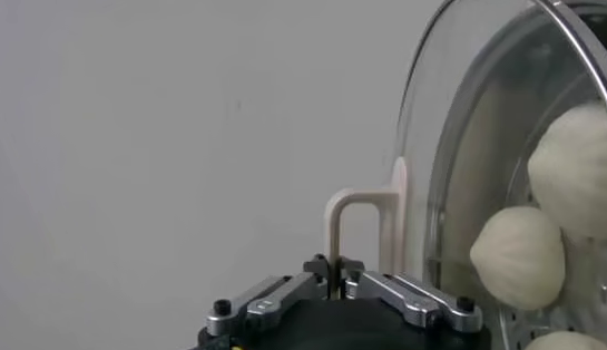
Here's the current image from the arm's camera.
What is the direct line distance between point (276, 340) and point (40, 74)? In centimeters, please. distance from point (276, 340) to point (40, 74) is roughly 62.0 centimetres
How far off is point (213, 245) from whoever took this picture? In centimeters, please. The camera sees point (213, 245) at a depth of 53.0 centimetres.
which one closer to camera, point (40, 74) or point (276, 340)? Of point (276, 340) and point (40, 74), the one nearer the lens is point (276, 340).
